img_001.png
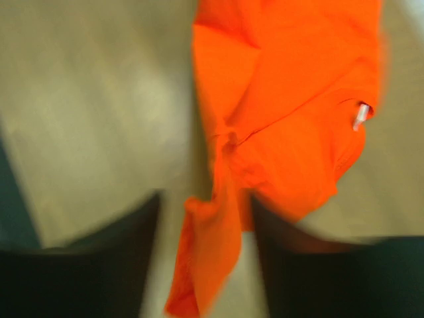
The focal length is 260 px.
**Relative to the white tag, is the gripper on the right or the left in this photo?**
left

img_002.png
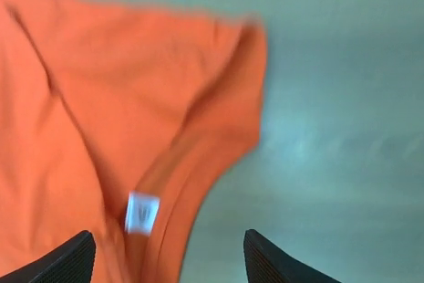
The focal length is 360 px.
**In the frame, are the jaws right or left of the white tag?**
right

